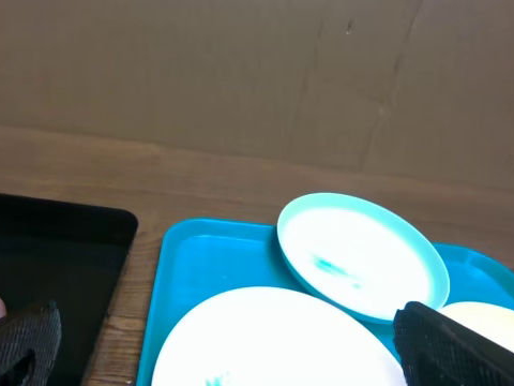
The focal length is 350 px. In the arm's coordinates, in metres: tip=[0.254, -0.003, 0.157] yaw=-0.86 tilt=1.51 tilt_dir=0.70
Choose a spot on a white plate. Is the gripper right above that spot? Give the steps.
White plate: at (282, 343)
Where the gripper would land: below the picture
Error right in the picture ≈ 0.074 m
Error up in the picture ≈ 0.124 m
Picture right, in the arm's axes = (cos(yaw), sin(yaw)) = (cos(-0.86), sin(-0.86)) = (0.652, -0.758)
Picture up, in the arm's axes = (-sin(yaw), cos(yaw)) = (0.758, 0.652)
Move = error right · picture right + error up · picture up = 0.074 · (0.652, -0.758) + 0.124 · (0.758, 0.652) = (0.142, 0.025) m
Goal = tip + move = (0.254, -0.003) + (0.142, 0.025) = (0.396, 0.022) m
Length of the move = √(0.142² + 0.025²) = 0.144 m
Lined up (within 0.02 m)? 0.144 ≥ 0.02, so no
